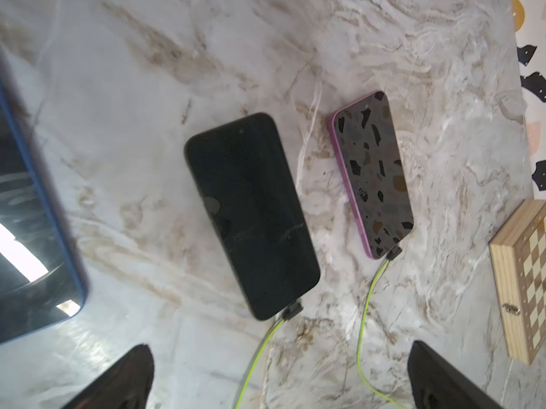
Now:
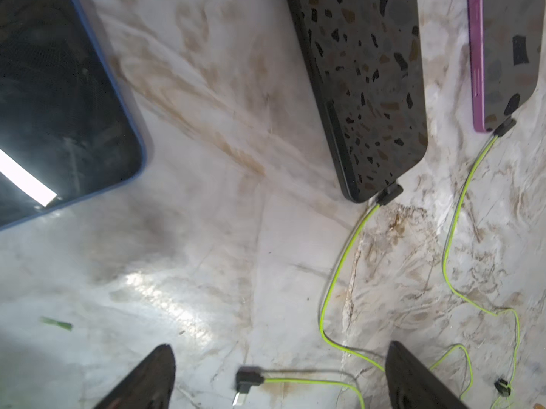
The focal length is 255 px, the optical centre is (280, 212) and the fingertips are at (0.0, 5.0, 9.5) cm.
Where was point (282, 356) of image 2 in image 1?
out of view
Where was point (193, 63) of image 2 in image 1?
[130, 236]
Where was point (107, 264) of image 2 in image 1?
[42, 378]
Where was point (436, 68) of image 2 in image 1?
[324, 219]
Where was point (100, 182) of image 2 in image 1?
[47, 319]
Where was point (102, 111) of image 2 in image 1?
[58, 270]
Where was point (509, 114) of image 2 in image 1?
[397, 243]
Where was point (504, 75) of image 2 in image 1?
[381, 220]
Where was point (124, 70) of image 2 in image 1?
[79, 245]
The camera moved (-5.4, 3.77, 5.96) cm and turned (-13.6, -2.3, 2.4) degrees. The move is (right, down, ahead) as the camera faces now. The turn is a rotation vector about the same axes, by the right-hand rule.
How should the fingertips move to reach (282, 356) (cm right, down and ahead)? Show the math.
Match in image 1: out of view, so can't triangulate
Estimated depth: about 18.5 cm
Right of the camera: about 0.1 cm
Down from the camera: about 9.8 cm
From the fingertips = (right, down, depth) - fingertips = (0.1, 9.8, 18.5) - (0.0, 5.0, 9.5) = (0.1, 4.8, 9.0) cm
Between the fingers? no
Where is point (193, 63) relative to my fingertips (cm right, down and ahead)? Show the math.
Match in image 1: (130, 236)
Lens distortion: small, but non-square pixels can throw off triangulation
Estimated depth: about 10.8 cm
Right of the camera: about -3.7 cm
Down from the camera: about -5.9 cm
From the fingertips = (right, down, depth) - fingertips = (-3.7, -5.9, 10.8) - (0.0, 5.0, 9.5) = (-3.7, -10.9, 1.3) cm
Between the fingers? no
